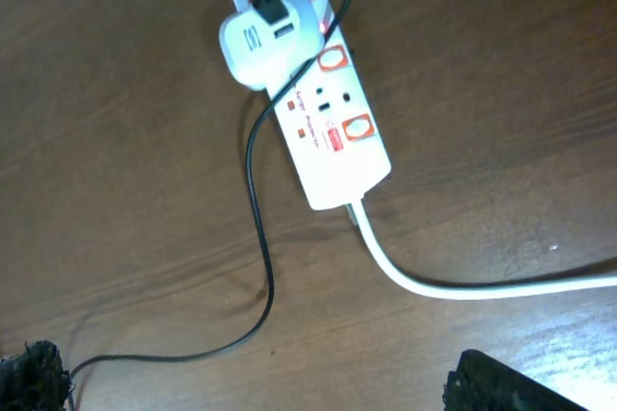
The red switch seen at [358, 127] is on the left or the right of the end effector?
right
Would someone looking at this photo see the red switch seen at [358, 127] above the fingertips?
yes
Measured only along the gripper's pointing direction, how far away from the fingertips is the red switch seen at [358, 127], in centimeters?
23 centimeters
